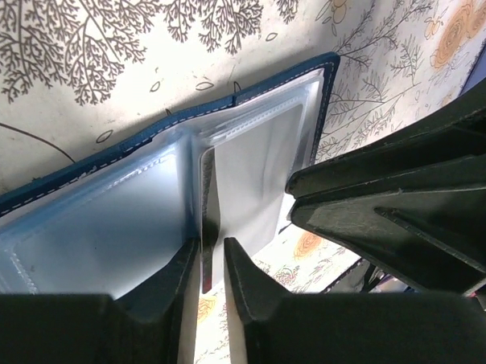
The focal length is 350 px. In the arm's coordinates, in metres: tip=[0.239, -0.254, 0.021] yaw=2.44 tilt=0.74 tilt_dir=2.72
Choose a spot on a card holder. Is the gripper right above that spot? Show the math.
Card holder: at (80, 233)
Where the gripper would land: (211, 238)
Offset right in the picture ~ -0.049 m
Offset up in the picture ~ 0.033 m
Picture right, in the arm's axes = (cos(yaw), sin(yaw)) = (cos(2.44), sin(2.44)) = (-0.764, 0.645)
Picture up, in the arm's axes = (-sin(yaw), cos(yaw)) = (-0.645, -0.764)
Move = offset right * picture right + offset up * picture up = -0.049 * (-0.764, 0.645) + 0.033 * (-0.645, -0.764) = (0.016, -0.057) m
New position = tip + move = (0.239, -0.254) + (0.016, -0.057) = (0.255, -0.311) m
Distance to move = sqrt(0.016**2 + (-0.057)**2) = 0.059 m
Lined up (within 0.02 m)? 0.059 >= 0.02, so no
